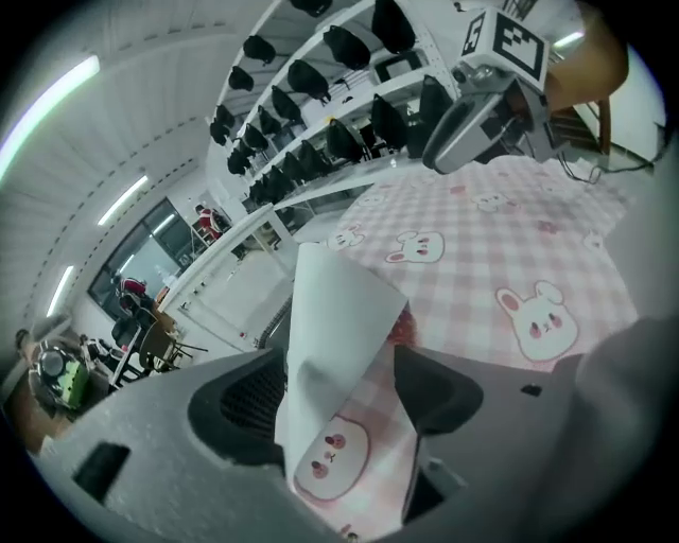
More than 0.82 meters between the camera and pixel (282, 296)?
yes
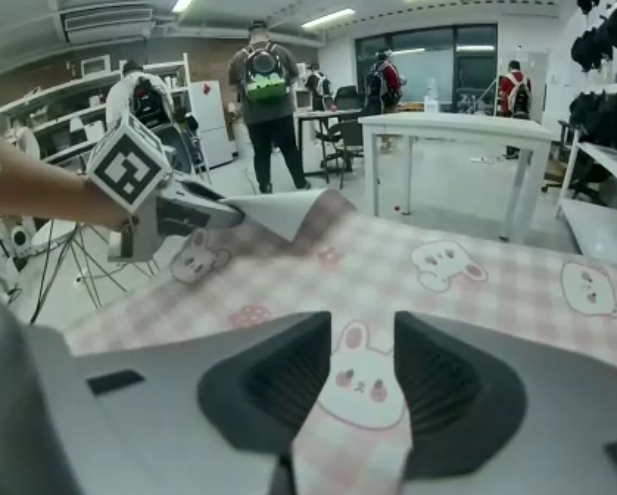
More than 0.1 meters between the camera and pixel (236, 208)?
yes
